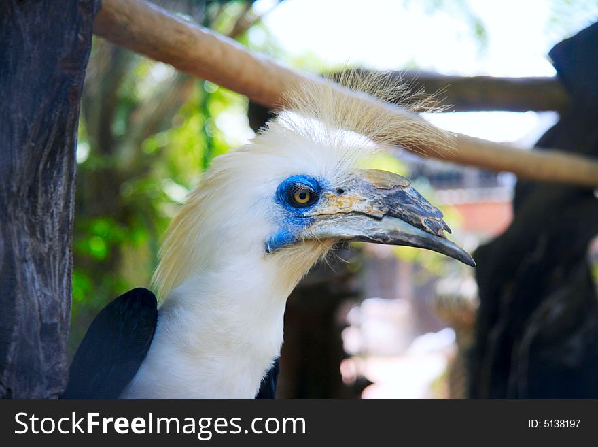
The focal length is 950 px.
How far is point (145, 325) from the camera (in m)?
0.641
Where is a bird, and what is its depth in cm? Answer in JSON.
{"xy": [259, 251], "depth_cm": 64.0}
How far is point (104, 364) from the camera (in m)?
0.642
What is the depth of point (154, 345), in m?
0.652
